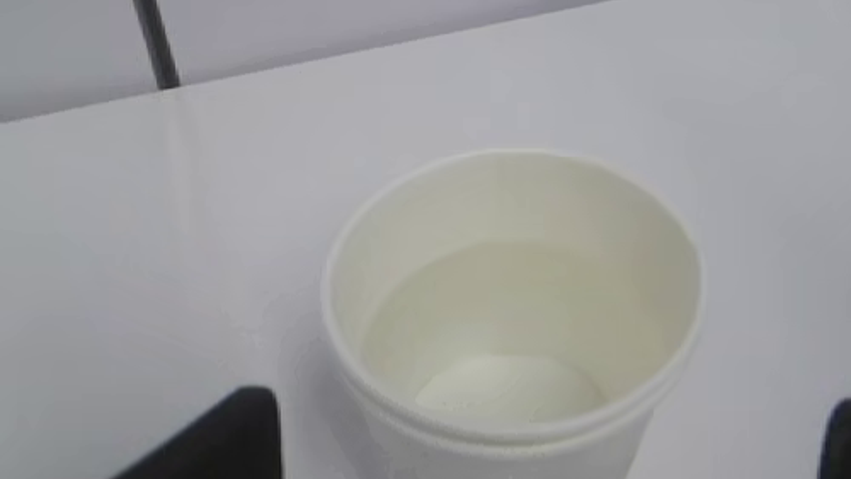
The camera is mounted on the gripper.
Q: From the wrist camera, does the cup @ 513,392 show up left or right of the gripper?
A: left
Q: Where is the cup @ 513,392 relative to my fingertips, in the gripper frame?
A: 1.2 centimetres left; 5.8 centimetres down; 9.8 centimetres forward
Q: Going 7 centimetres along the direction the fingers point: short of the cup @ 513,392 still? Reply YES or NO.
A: YES
